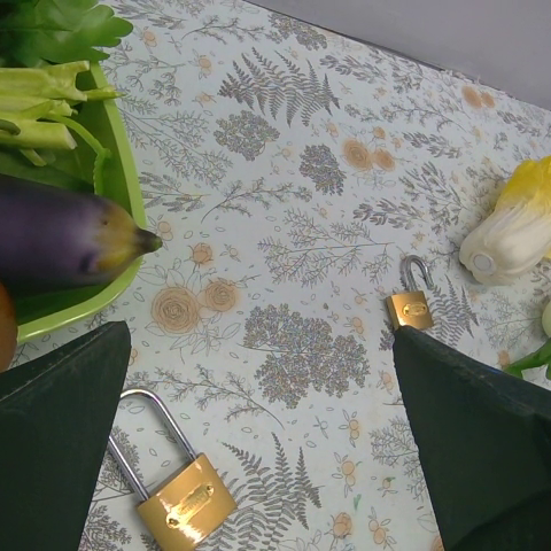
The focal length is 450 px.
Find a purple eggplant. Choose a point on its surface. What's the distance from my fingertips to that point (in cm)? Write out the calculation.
Where the fingertips would meet: pixel (260, 334), depth ≈ 14.9 cm
Purple eggplant: pixel (41, 235), depth ≈ 22.6 cm
Ahead = object depth − fingertip depth = 22.6 − 14.9 = 7.7 cm
Right of the fingertips ≈ -11.1 cm
Down from the fingertips ≈ -4.0 cm
Total distance = √(ahead² + right² + down²) = √(7.7² + (-11.1)² + (-4.0)²) = 14.1 cm
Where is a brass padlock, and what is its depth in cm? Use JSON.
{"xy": [406, 307], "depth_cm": 45.2}
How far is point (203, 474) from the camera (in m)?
0.313
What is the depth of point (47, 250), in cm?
22.7
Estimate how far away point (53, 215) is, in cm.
23.0
